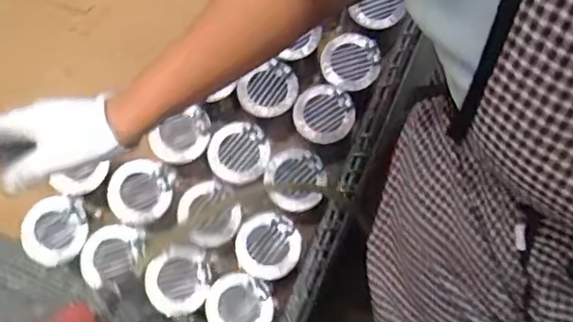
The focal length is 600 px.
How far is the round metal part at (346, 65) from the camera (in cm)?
90.6
